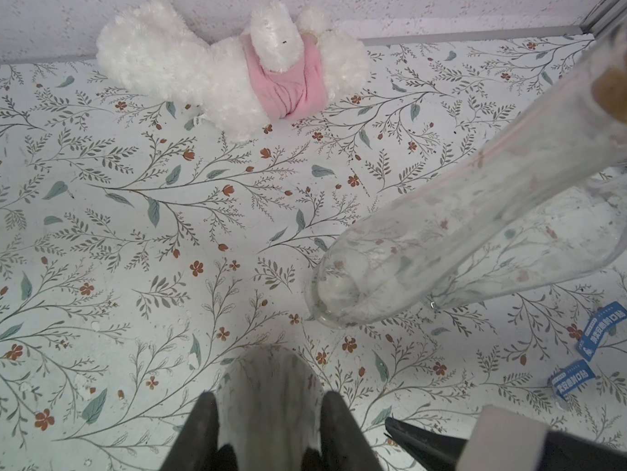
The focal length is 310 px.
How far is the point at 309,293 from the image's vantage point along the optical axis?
36.4 cm

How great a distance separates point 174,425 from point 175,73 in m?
0.35

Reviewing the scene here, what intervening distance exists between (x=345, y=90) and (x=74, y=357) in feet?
1.37

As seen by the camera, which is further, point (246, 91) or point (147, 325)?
point (246, 91)

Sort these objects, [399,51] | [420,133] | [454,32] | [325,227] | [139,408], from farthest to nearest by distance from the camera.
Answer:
[454,32] > [399,51] > [420,133] > [325,227] > [139,408]

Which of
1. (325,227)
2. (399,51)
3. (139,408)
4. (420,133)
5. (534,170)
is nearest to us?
(534,170)

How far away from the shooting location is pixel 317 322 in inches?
14.00

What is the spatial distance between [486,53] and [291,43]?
15.83 inches

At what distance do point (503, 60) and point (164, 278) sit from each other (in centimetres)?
61.3

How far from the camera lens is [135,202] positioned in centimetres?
36.1

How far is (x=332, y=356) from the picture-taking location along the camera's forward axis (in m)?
0.35

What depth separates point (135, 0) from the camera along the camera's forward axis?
1.323ft

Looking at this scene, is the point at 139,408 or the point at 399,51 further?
the point at 399,51

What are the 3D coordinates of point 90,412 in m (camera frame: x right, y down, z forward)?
(-0.227, 0.169, 0.286)

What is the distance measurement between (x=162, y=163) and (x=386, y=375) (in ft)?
1.20

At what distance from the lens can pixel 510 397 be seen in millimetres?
369

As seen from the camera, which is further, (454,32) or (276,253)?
(454,32)

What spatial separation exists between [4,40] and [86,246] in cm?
34.4

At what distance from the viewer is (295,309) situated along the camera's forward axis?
1.168 ft

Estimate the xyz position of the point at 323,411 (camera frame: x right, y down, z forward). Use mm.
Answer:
(2, 48, 91)

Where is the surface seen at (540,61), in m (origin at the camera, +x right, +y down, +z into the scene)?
(0.369, -0.269, 0.559)

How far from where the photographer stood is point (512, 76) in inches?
21.12

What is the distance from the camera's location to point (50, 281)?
315 mm
